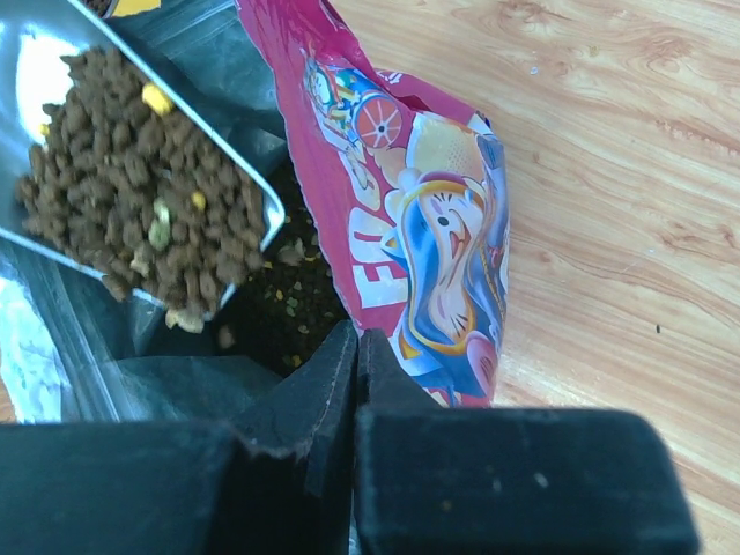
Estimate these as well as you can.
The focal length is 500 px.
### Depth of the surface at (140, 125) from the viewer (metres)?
It's roughly 0.167 m from the lens.

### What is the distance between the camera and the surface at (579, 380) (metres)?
0.405 m.

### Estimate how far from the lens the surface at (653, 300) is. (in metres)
About 0.394 m from the camera.

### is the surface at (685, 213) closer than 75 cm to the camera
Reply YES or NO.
YES

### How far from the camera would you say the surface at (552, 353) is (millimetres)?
I'd estimate 409 mm.

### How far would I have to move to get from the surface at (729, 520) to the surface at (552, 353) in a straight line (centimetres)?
18.8 cm or so.

